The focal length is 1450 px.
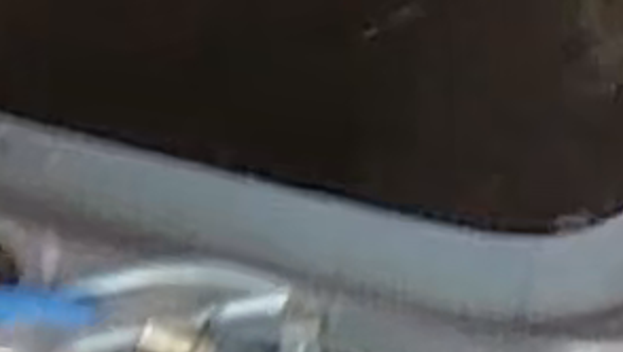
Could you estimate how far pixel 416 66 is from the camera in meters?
1.565

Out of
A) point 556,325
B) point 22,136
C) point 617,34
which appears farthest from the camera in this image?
point 617,34

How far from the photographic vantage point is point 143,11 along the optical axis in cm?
162.2

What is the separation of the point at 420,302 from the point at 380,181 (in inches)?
40.17

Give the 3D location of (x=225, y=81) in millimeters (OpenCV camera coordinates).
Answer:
(-95, -104, 1607)

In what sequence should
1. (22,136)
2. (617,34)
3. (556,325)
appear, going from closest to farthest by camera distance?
(556,325) < (22,136) < (617,34)

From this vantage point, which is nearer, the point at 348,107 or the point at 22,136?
the point at 22,136

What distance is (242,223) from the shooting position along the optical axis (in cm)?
65.2

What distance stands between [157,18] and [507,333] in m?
1.070

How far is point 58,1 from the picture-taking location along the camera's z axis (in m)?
1.610

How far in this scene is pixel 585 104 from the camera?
5.050 ft

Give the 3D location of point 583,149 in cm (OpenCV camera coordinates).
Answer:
(29.7, -2.9, 157.5)

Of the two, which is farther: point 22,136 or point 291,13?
point 291,13

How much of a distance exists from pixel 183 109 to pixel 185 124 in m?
0.018

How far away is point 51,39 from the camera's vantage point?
1.614m

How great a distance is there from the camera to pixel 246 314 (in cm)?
59.7

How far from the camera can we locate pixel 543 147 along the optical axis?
1.575 meters

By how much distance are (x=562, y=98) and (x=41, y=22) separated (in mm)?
576

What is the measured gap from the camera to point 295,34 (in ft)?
5.251

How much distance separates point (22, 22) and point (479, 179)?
21.08 inches

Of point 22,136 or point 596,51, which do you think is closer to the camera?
point 22,136

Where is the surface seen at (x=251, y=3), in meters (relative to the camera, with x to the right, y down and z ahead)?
(-0.069, -0.196, 1.651)

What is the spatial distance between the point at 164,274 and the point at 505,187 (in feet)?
3.489
